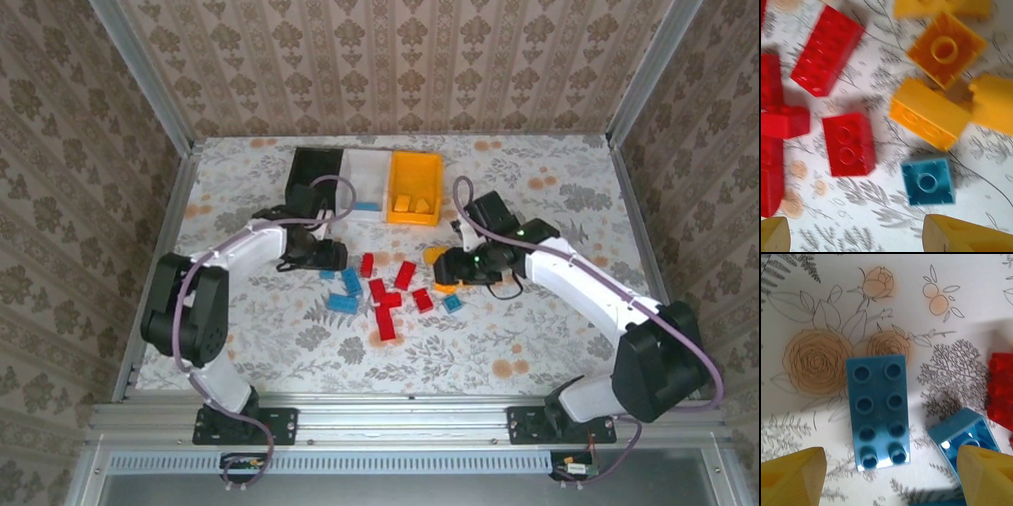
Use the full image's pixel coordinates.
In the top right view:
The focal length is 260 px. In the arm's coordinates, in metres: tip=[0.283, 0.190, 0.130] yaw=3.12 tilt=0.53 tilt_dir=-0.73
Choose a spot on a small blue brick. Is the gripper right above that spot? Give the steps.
Small blue brick: pixel (927, 181)
Going straight down, the gripper lands at: (911, 165)
Error right in the image ≈ 0.011 m
Error up in the image ≈ -0.010 m
Image right, in the arm's axes = (cos(yaw), sin(yaw)) = (cos(3.12), sin(3.12)) = (-1.000, 0.022)
Image up, in the arm's axes = (-sin(yaw), cos(yaw)) = (-0.022, -1.000)
Move = error right × image right + error up × image up = 0.011 × (-1.000, 0.022) + (-0.010) × (-0.022, -1.000) = (-0.011, 0.010) m
Target = tip + move = (0.283, 0.190) + (-0.011, 0.010) = (0.272, 0.200) m
Length of the move = √((-0.011)² + 0.010²) = 0.015 m
Lined up (within 0.02 m)? 0.015 < 0.02, so yes
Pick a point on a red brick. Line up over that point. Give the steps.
Red brick: pixel (848, 143)
Going straight down, the gripper lands at: (911, 165)
Error right in the image ≈ -0.046 m
Error up in the image ≈ 0.014 m
Image right, in the arm's axes = (cos(yaw), sin(yaw)) = (cos(3.12), sin(3.12)) = (-1.000, 0.022)
Image up, in the arm's axes = (-sin(yaw), cos(yaw)) = (-0.022, -1.000)
Move = error right × image right + error up × image up = -0.046 × (-1.000, 0.022) + 0.014 × (-0.022, -1.000) = (0.046, -0.015) m
Target = tip + move = (0.283, 0.190) + (0.046, -0.015) = (0.329, 0.175) m
Length of the move = √(0.046² + (-0.015)²) = 0.048 m
Already lined up (within 0.02 m)? 0.048 ≥ 0.02, so no
